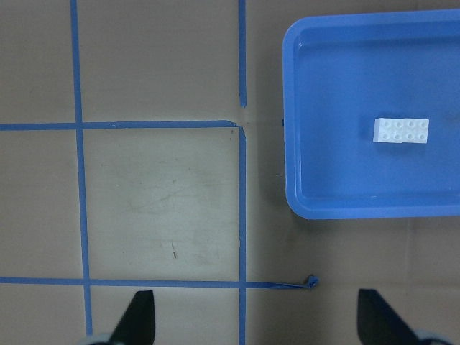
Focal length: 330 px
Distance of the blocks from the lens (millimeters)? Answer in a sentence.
The blocks sit 445mm from the camera.
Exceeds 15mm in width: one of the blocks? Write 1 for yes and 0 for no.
1
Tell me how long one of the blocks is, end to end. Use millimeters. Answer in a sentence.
The object referred to as one of the blocks is roughly 69mm long.
